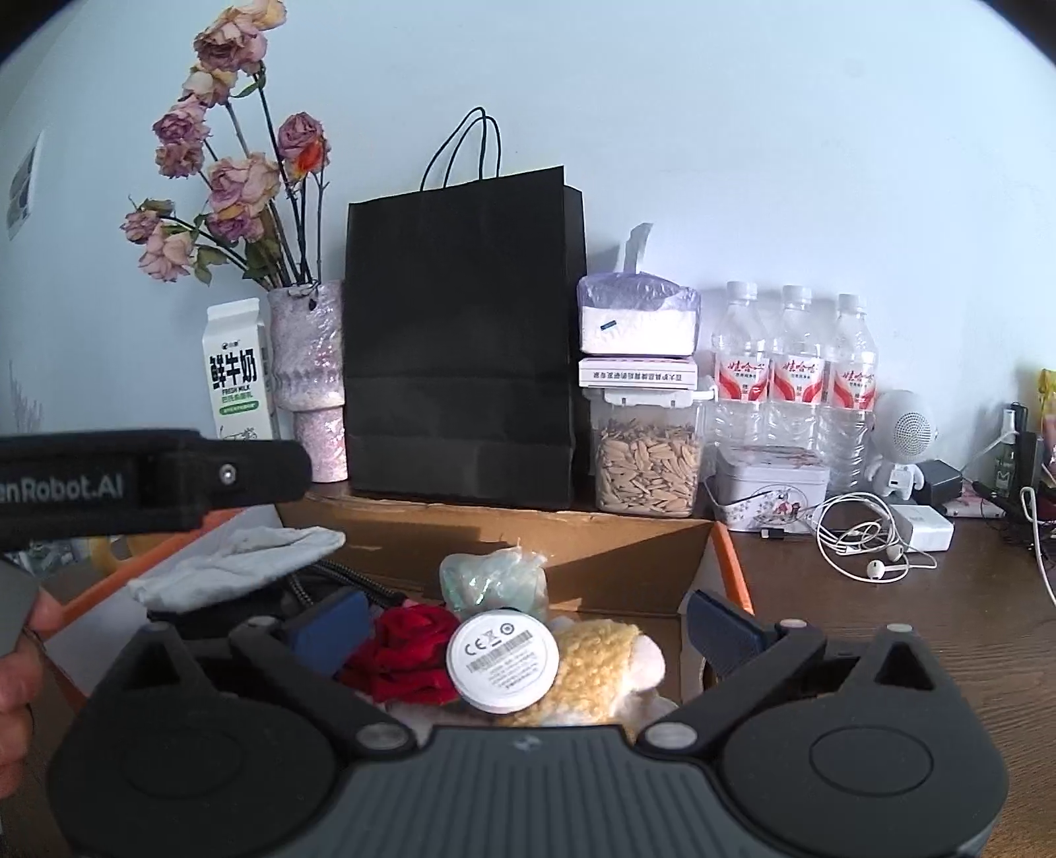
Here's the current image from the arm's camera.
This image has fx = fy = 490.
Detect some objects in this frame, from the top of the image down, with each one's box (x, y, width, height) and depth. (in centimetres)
- black paper bag: [344, 168, 241, 340], 46.5 cm
- clear plastic bottle: [708, 281, 62, 163], 45.9 cm
- clear plastic bottle: [766, 285, 60, 164], 44.1 cm
- clear plastic bottle: [820, 294, 58, 200], 42.5 cm
- white milk carton: [203, 298, 76, 142], 47.9 cm
- cardboard box: [579, 357, 119, 33], 39.1 cm
- clear plastic food container: [591, 389, 122, 128], 43.5 cm
- white round device: [866, 390, 71, 110], 40.5 cm
- cardboard box: [279, 488, 473, 214], 29.5 cm
- white earphones: [811, 492, 126, 92], 36.0 cm
- red fabric flower: [339, 605, 120, 100], 17.4 cm
- white round device: [446, 609, 113, 106], 16.9 cm
- yellow plush toy: [496, 618, 180, 122], 16.9 cm

